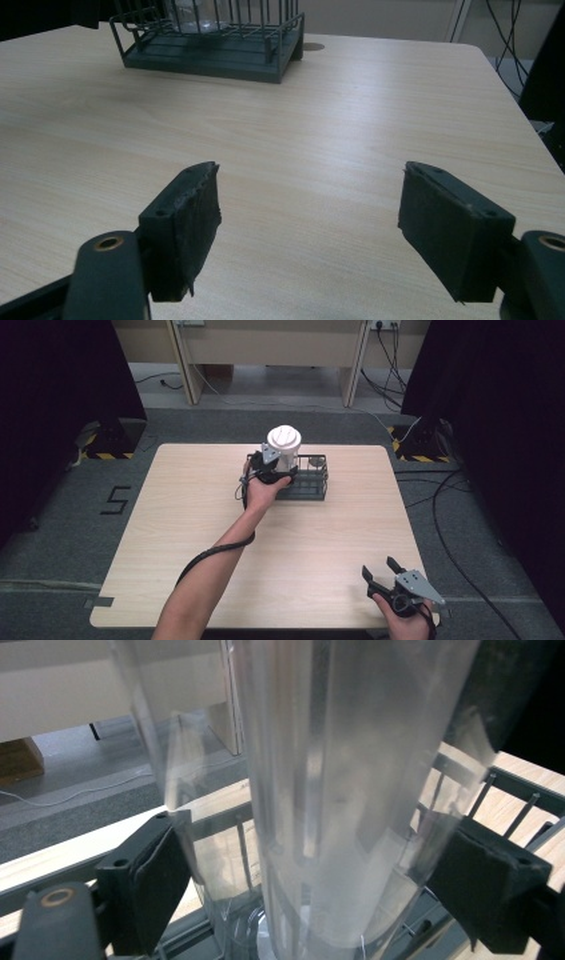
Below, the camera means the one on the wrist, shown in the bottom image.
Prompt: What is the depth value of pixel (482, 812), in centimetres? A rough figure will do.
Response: Approx. 28 cm

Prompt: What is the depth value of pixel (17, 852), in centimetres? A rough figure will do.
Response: Approx. 116 cm

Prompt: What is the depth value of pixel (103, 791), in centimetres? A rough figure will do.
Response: Approx. 146 cm

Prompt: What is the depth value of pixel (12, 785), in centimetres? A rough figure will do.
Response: Approx. 151 cm

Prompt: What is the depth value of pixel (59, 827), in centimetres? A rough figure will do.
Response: Approx. 127 cm

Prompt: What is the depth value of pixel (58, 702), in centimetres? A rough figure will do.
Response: Approx. 118 cm

